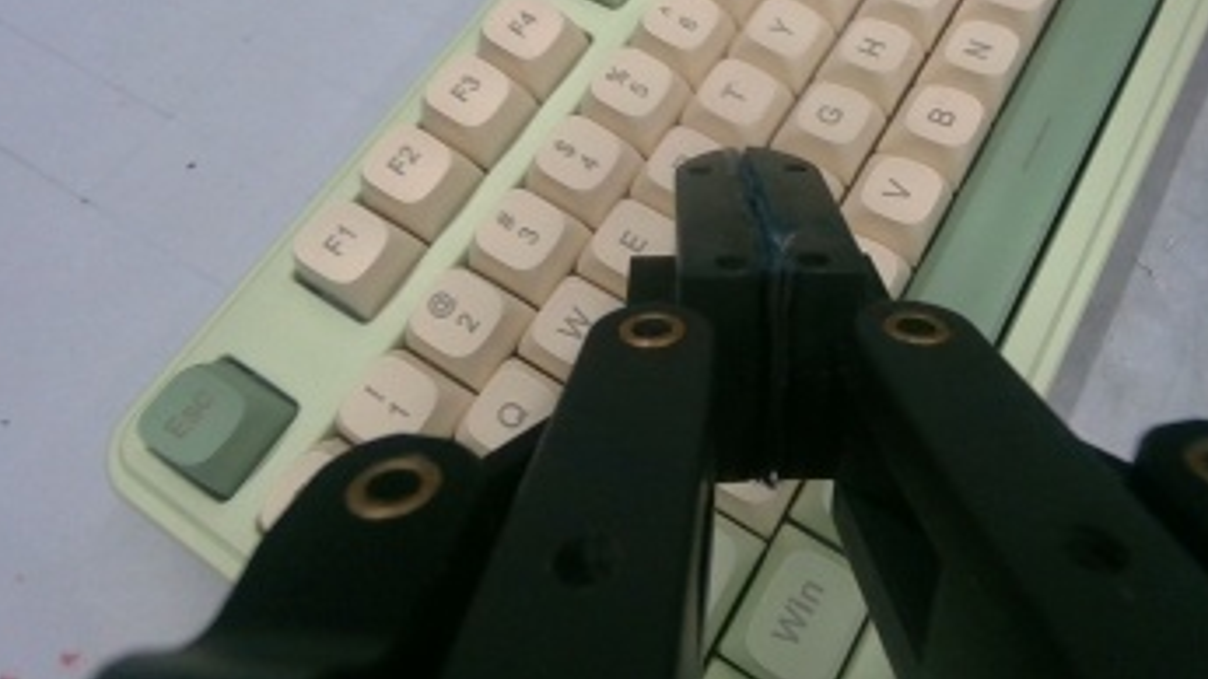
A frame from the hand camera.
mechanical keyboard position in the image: (484,253)
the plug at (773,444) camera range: not in this picture
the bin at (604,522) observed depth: bin not visible
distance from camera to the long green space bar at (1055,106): 14.7 cm
